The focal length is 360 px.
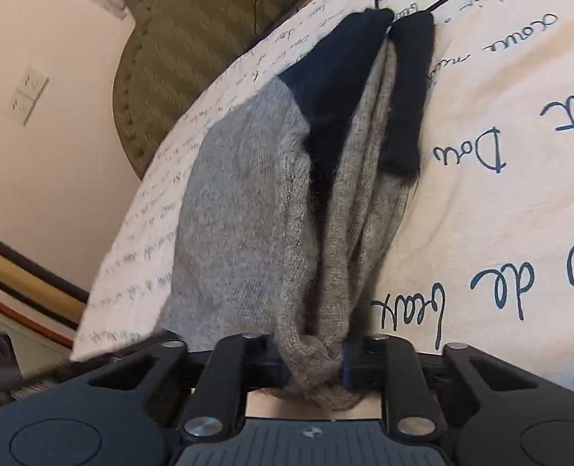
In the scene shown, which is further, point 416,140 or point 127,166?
point 127,166

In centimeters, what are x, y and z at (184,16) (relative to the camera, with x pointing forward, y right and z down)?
(87.9, -30.1, -61.8)

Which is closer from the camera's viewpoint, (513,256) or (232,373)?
(232,373)

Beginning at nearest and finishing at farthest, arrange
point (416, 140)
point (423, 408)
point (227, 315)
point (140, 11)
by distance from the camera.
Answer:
point (423, 408)
point (416, 140)
point (227, 315)
point (140, 11)

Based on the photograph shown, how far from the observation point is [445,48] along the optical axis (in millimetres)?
183

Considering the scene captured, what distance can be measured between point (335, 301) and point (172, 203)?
16.36 inches

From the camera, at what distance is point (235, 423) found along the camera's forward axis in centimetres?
5.9

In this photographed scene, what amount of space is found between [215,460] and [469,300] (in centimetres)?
9.3

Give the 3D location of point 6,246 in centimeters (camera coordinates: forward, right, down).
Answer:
(85.3, -84.7, 3.9)

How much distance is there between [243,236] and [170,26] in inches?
37.31

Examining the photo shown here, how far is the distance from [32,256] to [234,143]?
1.130m

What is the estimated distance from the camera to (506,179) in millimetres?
116

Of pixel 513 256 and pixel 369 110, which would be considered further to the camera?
pixel 369 110

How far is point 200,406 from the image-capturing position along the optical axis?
0.206 feet

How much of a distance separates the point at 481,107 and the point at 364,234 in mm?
81

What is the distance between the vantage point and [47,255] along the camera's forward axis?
1.034 metres

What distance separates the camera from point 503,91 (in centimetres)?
13.4

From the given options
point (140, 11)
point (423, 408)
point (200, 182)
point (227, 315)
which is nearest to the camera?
point (423, 408)

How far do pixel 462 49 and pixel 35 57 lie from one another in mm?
1177

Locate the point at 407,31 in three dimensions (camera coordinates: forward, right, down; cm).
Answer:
(19.6, 7.4, -12.8)

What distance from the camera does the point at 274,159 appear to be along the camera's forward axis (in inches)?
7.77

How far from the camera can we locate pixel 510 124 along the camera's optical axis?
12.4 centimetres

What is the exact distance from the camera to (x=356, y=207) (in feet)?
0.481
